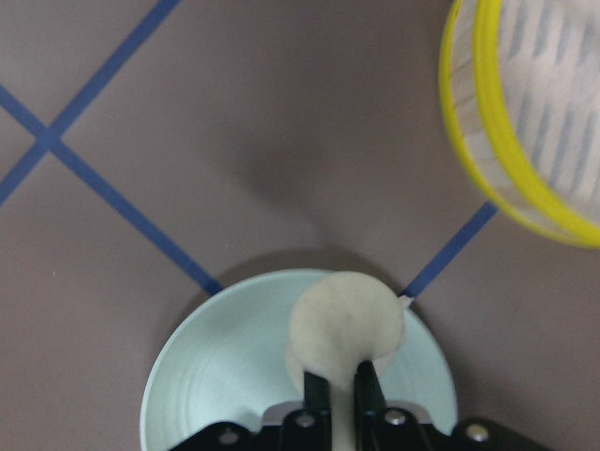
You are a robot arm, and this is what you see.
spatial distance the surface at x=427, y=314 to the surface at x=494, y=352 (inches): 2.1
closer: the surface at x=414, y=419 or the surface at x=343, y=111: surface at x=414, y=419
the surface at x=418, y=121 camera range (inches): 11.1
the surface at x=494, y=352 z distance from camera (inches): 11.7
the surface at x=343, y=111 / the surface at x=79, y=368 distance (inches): 9.5
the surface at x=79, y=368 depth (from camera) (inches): 11.4
